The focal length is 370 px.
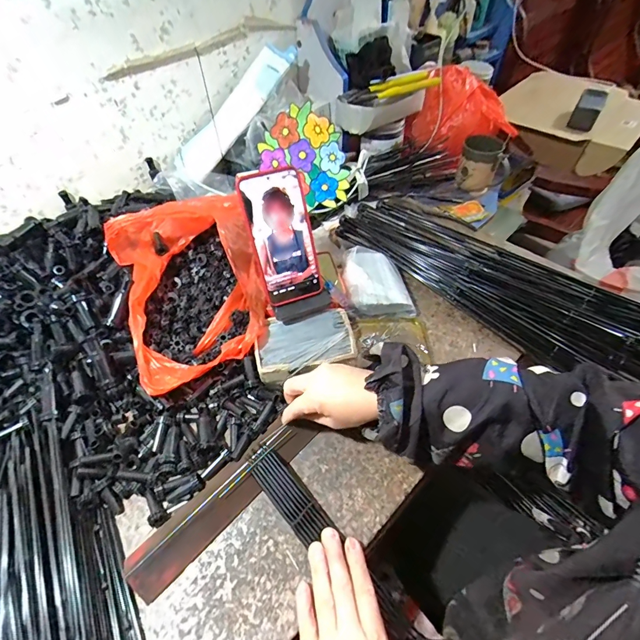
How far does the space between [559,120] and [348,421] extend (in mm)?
1067

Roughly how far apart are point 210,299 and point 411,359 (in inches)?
11.40

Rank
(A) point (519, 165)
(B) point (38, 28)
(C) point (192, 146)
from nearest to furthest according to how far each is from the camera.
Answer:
1. (B) point (38, 28)
2. (C) point (192, 146)
3. (A) point (519, 165)

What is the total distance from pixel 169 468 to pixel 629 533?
399 mm

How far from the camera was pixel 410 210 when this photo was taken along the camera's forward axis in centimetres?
69.4

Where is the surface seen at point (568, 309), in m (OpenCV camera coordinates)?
(0.341, -0.015, 0.504)

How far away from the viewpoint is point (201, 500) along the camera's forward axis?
389mm

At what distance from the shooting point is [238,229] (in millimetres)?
507

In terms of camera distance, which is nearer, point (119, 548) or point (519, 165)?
point (119, 548)

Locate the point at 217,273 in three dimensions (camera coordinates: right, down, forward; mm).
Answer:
(-151, -69, 541)

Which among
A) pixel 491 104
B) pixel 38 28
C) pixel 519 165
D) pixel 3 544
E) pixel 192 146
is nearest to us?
pixel 3 544

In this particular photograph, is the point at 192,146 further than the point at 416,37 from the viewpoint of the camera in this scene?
No

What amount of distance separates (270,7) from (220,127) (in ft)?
0.782

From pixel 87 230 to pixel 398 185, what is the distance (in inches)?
24.45

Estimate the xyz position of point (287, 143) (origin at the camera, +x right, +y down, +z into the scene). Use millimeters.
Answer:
(-54, -296, 615)

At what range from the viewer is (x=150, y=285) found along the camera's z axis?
489mm

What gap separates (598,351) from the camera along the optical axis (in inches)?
18.76

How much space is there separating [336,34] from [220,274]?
2.061ft

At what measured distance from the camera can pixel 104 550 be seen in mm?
358

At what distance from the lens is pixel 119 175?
65.0 centimetres

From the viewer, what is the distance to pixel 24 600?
12.65 inches

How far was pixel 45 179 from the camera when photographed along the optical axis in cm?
57.4

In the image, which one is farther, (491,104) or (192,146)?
(491,104)
